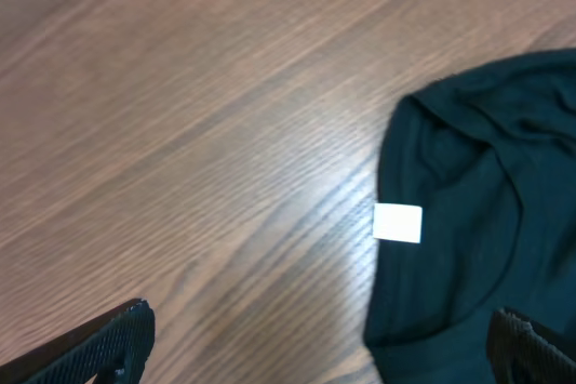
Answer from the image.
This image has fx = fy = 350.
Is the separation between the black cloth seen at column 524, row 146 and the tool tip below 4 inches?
no
